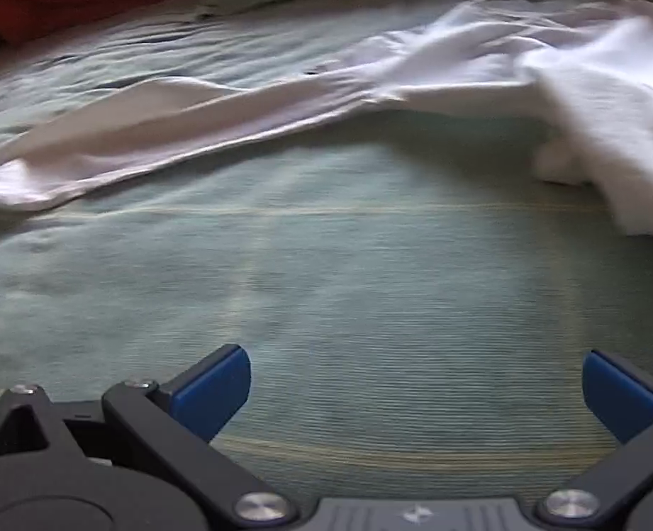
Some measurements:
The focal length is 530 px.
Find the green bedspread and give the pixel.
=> (352, 259)
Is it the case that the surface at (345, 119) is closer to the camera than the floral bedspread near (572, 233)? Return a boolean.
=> I can't see the floral bedspread here.
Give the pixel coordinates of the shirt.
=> (636, 103)
